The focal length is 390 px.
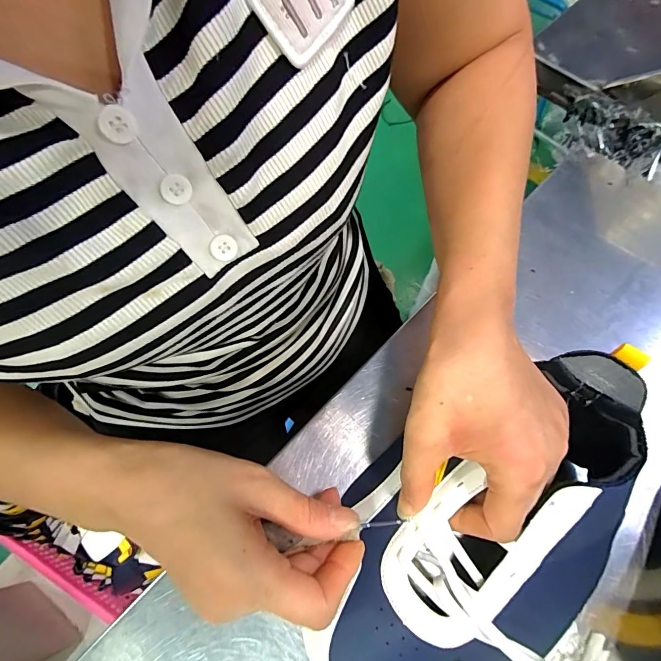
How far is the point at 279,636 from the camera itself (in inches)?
9.32

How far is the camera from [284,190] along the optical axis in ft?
0.56

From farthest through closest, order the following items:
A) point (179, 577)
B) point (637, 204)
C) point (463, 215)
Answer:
point (637, 204), point (463, 215), point (179, 577)

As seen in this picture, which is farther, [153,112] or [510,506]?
[510,506]

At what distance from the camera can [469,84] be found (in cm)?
24.6

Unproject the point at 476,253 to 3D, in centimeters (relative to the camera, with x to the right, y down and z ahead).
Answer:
(8.0, -4.1, 21.0)

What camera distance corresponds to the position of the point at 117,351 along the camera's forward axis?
0.17m

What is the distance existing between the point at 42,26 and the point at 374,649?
0.30 metres

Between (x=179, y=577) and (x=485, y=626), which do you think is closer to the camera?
(x=179, y=577)

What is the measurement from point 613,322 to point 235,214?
32.3 centimetres

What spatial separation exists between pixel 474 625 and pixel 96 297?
0.787 ft

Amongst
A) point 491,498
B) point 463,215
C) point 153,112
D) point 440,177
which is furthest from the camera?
point 440,177

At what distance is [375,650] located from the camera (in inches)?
7.85

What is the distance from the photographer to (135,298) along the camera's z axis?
0.16m

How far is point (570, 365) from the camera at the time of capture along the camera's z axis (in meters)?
0.23

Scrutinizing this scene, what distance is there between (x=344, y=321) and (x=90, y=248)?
0.27 m

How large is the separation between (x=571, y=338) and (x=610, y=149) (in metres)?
0.26

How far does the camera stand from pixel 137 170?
145mm

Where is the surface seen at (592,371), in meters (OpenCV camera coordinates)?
(0.156, 0.025, 0.224)

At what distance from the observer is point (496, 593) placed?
0.644 feet

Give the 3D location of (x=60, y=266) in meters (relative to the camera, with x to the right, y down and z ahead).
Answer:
(-0.097, -0.023, 0.143)

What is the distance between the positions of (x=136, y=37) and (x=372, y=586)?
26.6 centimetres

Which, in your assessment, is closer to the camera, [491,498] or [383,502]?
[491,498]
